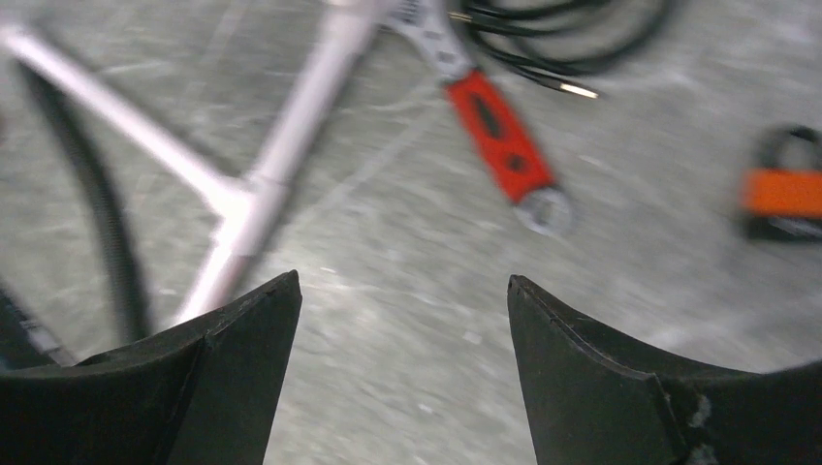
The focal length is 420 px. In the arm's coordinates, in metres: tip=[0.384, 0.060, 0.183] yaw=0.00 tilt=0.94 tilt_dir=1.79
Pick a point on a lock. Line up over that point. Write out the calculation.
Lock: pixel (783, 189)
Going straight down, the gripper lands at: (478, 264)
Offset right in the picture: about 0.183 m
Offset up in the picture: about 0.047 m
Picture right, in the arm's axes = (cos(yaw), sin(yaw)) = (cos(0.00), sin(0.00)) = (1.000, 0.000)
Picture up, in the arm's axes = (-sin(yaw), cos(yaw)) = (0.000, 1.000)
Move = offset right * picture right + offset up * picture up = 0.183 * (1.000, 0.000) + 0.047 * (0.000, 1.000) = (0.183, 0.047) m
Goal = tip + move = (0.384, 0.060) + (0.183, 0.047) = (0.567, 0.107) m
Distance to move = sqrt(0.183^2 + 0.047^2) = 0.189 m
Lined up before moving (within 0.02 m)? 0.189 >= 0.02, so no
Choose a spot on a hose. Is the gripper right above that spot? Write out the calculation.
Hose: pixel (129, 297)
Going straight down, the gripper lands at: (478, 264)
Offset right in the picture: about -0.325 m
Offset up in the picture: about -0.036 m
Picture right, in the arm's axes = (cos(yaw), sin(yaw)) = (cos(0.00), sin(0.00)) = (1.000, 0.000)
Picture up, in the arm's axes = (-sin(yaw), cos(yaw)) = (0.000, 1.000)
Move = offset right * picture right + offset up * picture up = -0.325 * (1.000, 0.000) + (-0.036) * (0.000, 1.000) = (-0.325, -0.036) m
Goal = tip + move = (0.384, 0.060) + (-0.325, -0.036) = (0.059, 0.024) m
Distance to move = sqrt((-0.325)^2 + (-0.036)^2) = 0.327 m
Lined up (within 0.02 m)? 0.327 >= 0.02, so no
